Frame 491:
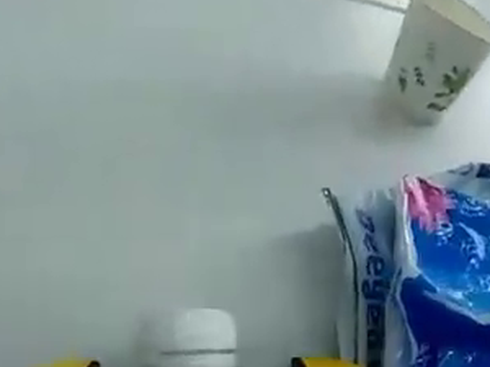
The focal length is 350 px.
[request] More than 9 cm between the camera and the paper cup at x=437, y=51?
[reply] Yep
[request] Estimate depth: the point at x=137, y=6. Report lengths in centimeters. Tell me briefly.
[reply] Looks like 26 cm.
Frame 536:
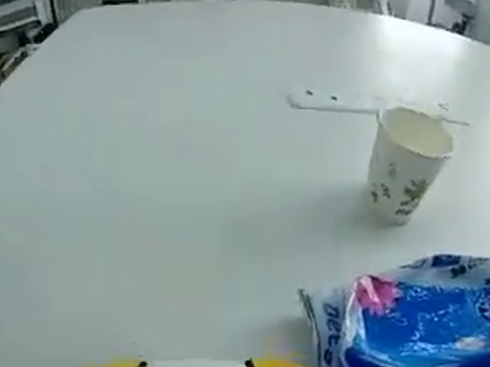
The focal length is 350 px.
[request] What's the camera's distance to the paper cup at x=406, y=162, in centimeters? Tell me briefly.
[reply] The depth is 24 cm.
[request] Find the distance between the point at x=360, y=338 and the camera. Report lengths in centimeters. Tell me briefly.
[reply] Roughly 17 cm from the viewpoint.
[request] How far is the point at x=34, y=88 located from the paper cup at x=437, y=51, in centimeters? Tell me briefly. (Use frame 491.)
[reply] It comes to 25 cm.
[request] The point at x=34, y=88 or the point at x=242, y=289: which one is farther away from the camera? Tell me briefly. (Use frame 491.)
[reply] I'd go with the point at x=34, y=88.
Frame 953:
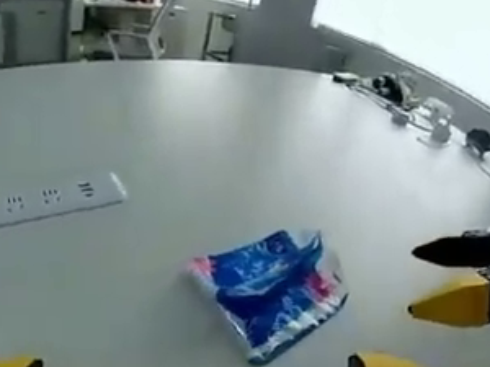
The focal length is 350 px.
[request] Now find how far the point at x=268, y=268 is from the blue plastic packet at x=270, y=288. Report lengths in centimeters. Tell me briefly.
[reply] Close to 4 cm.
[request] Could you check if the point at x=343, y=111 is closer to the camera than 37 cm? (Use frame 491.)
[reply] Yep
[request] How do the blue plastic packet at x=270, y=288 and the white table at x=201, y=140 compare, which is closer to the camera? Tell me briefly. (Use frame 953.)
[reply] The blue plastic packet is in front.
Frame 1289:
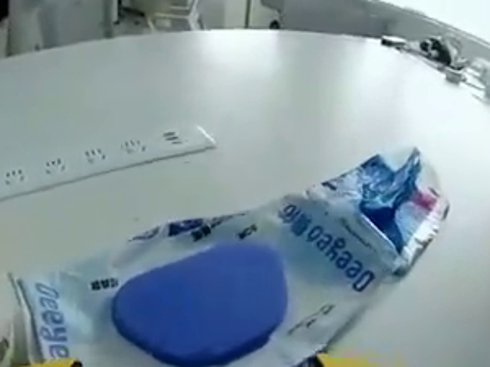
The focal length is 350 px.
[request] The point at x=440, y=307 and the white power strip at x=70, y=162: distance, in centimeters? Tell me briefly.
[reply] Around 35 cm, point to point.
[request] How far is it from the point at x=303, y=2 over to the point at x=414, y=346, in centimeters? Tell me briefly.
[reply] Close to 156 cm.
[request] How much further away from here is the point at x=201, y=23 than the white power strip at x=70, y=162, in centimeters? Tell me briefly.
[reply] by 233 cm
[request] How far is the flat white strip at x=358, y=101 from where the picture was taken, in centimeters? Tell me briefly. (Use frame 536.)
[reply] 44 cm.
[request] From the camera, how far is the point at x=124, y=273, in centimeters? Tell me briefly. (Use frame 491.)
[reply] It's 14 cm away.
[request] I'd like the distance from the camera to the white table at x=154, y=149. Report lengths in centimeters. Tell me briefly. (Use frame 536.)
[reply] Maybe 34 cm.
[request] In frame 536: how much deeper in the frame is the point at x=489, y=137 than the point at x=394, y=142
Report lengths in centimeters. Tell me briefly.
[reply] Approximately 20 cm.
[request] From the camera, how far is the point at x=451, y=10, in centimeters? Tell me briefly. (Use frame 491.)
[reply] About 19 cm from the camera.
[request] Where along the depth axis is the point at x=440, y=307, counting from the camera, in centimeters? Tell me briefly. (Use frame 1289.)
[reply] About 22 cm.
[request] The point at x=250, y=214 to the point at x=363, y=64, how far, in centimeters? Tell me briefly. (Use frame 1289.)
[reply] ~70 cm
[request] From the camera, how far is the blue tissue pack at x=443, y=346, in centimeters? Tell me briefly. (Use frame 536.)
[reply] Its depth is about 17 cm.
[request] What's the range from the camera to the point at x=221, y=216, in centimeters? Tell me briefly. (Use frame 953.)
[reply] Somewhere near 38 cm.
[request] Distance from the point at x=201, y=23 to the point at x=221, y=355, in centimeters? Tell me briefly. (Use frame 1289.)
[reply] My estimate is 287 cm.
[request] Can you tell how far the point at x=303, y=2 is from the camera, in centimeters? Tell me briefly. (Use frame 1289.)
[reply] I'd say 142 cm.
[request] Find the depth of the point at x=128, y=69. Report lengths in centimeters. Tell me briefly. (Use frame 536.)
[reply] Approximately 48 cm.
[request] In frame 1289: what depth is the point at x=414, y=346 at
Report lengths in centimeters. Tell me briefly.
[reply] It's 19 cm away.
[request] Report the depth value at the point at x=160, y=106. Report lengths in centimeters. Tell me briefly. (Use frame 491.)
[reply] 19 cm or so.
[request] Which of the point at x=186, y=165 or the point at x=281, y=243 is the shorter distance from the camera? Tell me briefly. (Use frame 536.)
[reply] The point at x=281, y=243 is in front.
